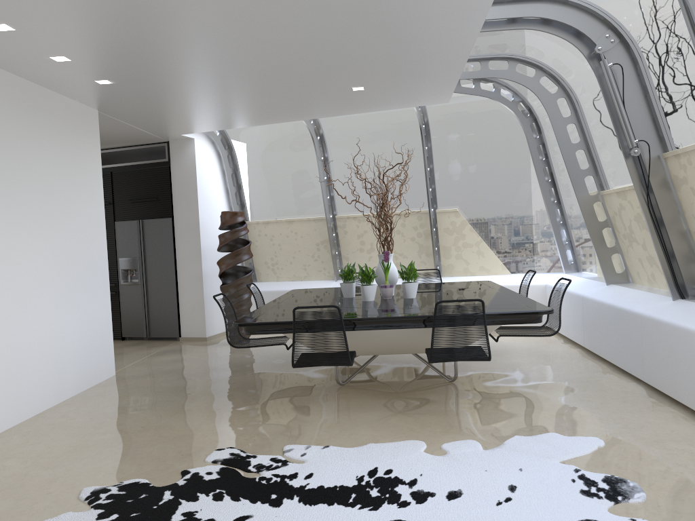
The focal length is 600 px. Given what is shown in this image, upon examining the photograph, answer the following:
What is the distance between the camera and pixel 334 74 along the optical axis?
18.3 ft

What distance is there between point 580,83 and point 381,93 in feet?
6.64

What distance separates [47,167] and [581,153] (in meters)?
5.56

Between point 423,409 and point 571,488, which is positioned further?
point 423,409

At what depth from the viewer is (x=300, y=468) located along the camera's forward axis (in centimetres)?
361

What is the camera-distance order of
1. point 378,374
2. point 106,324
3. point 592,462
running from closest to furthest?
point 592,462, point 378,374, point 106,324

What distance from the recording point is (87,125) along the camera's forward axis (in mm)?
6289

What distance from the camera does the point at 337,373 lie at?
5558 millimetres

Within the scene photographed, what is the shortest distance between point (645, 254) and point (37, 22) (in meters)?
5.50

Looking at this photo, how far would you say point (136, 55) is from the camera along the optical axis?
475 cm

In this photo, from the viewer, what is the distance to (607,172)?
20.5 ft

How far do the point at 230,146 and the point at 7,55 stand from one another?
15.6 ft

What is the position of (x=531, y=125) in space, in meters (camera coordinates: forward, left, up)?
(7.98, -2.44, 1.80)

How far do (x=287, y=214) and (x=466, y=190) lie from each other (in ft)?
9.22

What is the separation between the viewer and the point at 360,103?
6.86 m

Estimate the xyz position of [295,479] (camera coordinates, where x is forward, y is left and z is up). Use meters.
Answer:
(3.44, 0.30, -1.25)

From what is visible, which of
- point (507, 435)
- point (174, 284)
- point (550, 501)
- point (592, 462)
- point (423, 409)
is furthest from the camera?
point (174, 284)

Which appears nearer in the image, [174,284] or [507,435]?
[507,435]

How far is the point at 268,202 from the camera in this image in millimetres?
9508

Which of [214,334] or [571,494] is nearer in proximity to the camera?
[571,494]

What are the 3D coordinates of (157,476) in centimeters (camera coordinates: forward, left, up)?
(363, 114, -130)

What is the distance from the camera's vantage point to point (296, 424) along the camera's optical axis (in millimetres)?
4519

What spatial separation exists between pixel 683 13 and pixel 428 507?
314 cm
